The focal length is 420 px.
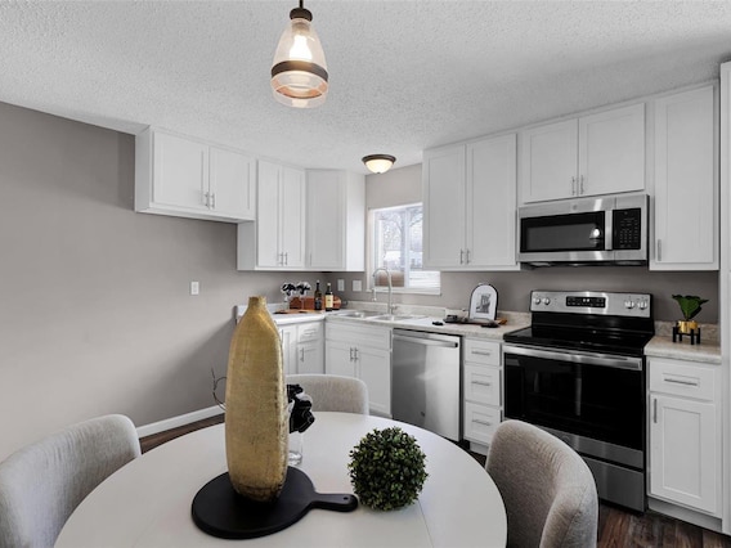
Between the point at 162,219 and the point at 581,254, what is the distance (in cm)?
311

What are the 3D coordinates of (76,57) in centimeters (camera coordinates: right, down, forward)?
(-143, -107, 204)

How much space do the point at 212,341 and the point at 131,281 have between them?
0.90 m

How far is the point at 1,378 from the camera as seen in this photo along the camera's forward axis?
102 inches

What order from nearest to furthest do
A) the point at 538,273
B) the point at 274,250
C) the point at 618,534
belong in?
the point at 618,534, the point at 538,273, the point at 274,250

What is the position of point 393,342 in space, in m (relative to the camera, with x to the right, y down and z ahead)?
(0.22, 0.56, 3.47)

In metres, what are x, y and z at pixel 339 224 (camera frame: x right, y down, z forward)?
(-0.27, -0.50, 4.27)

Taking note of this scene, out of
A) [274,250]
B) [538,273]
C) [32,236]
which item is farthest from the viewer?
[274,250]

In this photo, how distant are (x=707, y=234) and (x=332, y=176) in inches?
119

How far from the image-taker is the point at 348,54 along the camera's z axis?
205 centimetres

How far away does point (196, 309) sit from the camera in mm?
3620

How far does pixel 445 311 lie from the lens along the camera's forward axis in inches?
152

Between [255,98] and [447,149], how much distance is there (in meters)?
1.60

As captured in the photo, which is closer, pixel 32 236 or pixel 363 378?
pixel 32 236

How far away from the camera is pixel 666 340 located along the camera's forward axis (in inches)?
102

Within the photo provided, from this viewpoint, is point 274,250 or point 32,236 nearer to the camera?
point 32,236

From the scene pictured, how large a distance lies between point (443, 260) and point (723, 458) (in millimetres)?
2037

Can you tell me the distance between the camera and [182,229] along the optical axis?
3520mm

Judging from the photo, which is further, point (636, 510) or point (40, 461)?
point (636, 510)

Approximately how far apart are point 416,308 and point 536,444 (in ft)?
9.51

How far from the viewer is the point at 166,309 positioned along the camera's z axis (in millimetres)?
3417

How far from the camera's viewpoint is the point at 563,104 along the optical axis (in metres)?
2.68

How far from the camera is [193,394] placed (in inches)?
143
